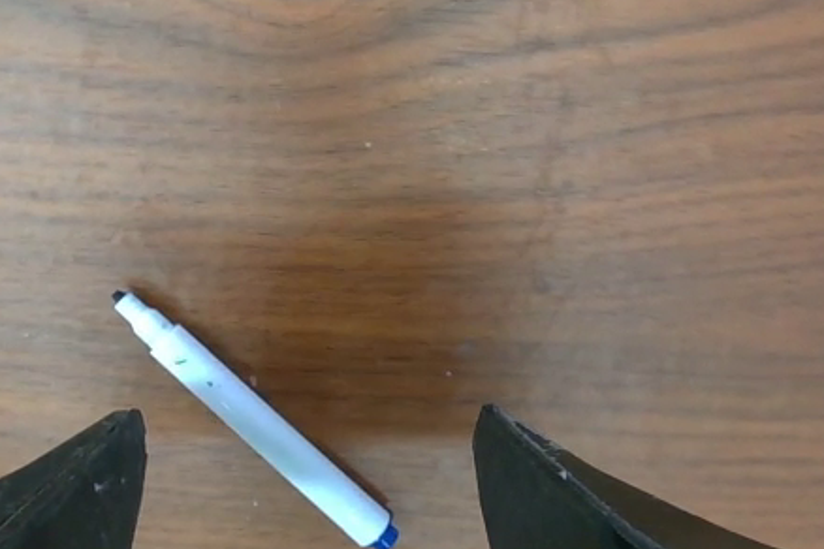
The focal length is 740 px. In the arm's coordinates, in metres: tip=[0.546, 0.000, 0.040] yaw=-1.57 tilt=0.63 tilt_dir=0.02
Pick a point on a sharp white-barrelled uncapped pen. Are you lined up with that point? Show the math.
Sharp white-barrelled uncapped pen: pixel (264, 423)
Going straight down, the gripper lands at: (309, 389)
Gap right in the picture ~ -0.010 m
Gap up in the picture ~ -0.007 m
Picture right, in the arm's axes = (cos(yaw), sin(yaw)) = (cos(-1.57), sin(-1.57)) = (0.001, -1.000)
Picture up, in the arm's axes = (-sin(yaw), cos(yaw)) = (1.000, 0.001)
Move = gap right * picture right + gap up * picture up = -0.010 * (0.001, -1.000) + (-0.007) * (1.000, 0.001) = (-0.007, 0.010) m
Goal = tip + move = (0.546, 0.000) + (-0.007, 0.010) = (0.539, 0.010) m
Length of the move = sqrt((-0.007)**2 + 0.010**2) = 0.012 m
Lined up (within 0.02 m)? 0.012 < 0.02, so yes
